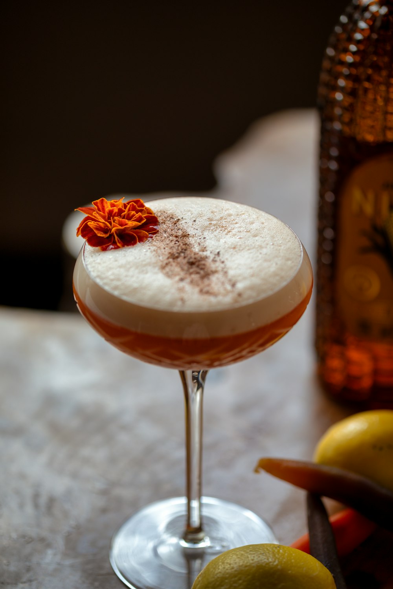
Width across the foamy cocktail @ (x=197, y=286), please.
9.0 cm.
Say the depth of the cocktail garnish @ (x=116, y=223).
41.3 cm.
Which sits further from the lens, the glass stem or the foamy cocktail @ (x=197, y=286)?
The glass stem.
